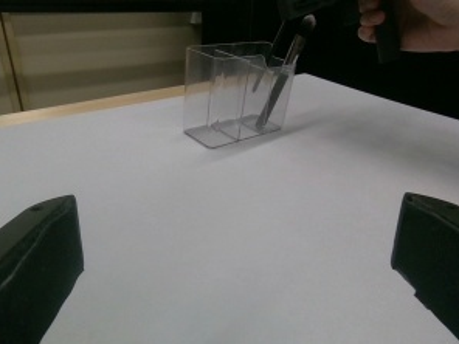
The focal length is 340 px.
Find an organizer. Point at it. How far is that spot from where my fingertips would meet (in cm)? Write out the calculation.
Where the fingertips would meet: at (232, 208), depth ≈ 11.4 cm
Organizer: at (220, 101), depth ≈ 35.7 cm
Ahead = object depth - fingertip depth = 35.7 - 11.4 = 24.3 cm
Right of the fingertips ≈ 0.9 cm
Down from the fingertips ≈ -9.8 cm
Total distance = √(ahead² + right² + down²) = √(24.3² + 0.9² + (-9.8)²) = 26.2 cm
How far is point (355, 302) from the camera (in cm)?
21.5
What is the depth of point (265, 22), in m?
1.318
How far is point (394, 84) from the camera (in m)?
0.955
